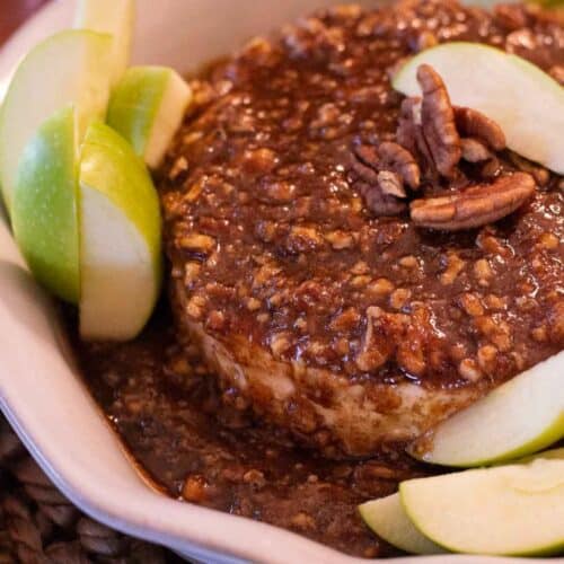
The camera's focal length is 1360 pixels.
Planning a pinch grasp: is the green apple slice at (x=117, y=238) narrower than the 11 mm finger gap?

No

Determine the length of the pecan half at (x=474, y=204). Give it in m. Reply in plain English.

Based on the photo, the length of the pecan half at (x=474, y=204) is estimated at 0.035 m.

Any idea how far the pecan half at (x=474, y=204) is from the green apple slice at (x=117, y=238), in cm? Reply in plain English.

The pecan half at (x=474, y=204) and the green apple slice at (x=117, y=238) are 10.3 cm apart.

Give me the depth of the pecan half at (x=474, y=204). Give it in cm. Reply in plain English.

The pecan half at (x=474, y=204) appears at a camera distance of 37.7 cm.

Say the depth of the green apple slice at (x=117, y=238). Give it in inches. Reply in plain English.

The green apple slice at (x=117, y=238) lies at roughly 15.5 in from the camera.

